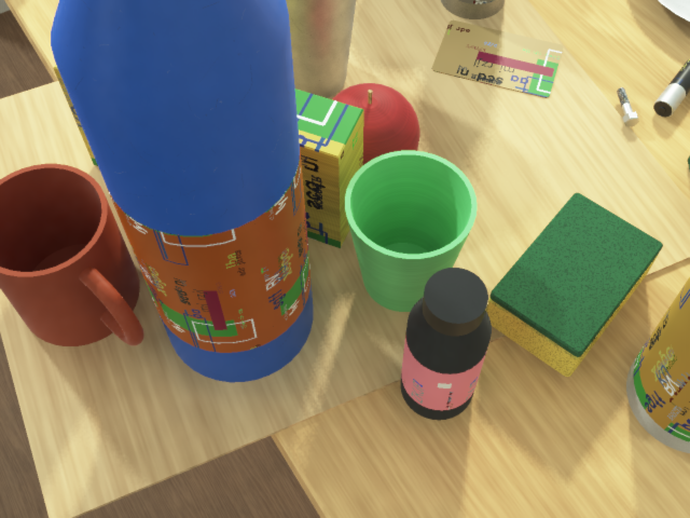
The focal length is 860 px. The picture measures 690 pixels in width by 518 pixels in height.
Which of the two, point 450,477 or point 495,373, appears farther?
point 495,373

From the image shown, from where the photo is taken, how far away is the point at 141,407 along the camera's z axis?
488 millimetres

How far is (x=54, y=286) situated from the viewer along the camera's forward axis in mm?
450

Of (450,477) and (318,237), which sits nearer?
(450,477)

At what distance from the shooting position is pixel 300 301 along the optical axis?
0.463 meters

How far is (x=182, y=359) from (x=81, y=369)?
5.9 cm

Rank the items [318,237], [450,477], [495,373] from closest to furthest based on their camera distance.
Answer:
[450,477], [495,373], [318,237]

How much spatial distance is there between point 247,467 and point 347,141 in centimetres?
76.7

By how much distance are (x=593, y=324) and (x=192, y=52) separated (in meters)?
0.285

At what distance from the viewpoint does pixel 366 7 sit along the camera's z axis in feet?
2.147

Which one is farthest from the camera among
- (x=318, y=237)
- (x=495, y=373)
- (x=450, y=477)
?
(x=318, y=237)

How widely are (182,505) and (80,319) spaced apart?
2.293 feet

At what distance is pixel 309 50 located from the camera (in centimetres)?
55.6

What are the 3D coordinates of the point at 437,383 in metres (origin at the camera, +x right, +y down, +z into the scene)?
(0.047, 0.064, 0.440)

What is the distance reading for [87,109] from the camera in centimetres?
31.0

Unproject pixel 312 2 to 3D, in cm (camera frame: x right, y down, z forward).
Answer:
(-2.0, -15.4, 51.7)

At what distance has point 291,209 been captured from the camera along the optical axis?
1.281ft

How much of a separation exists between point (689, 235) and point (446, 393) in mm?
209

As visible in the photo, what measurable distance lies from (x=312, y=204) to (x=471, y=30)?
0.219 m

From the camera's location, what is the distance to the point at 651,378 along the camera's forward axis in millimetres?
453

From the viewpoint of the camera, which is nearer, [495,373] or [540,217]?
[495,373]

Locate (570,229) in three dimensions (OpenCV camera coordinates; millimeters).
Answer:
(133, -18, 508)

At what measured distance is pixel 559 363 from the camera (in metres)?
0.487
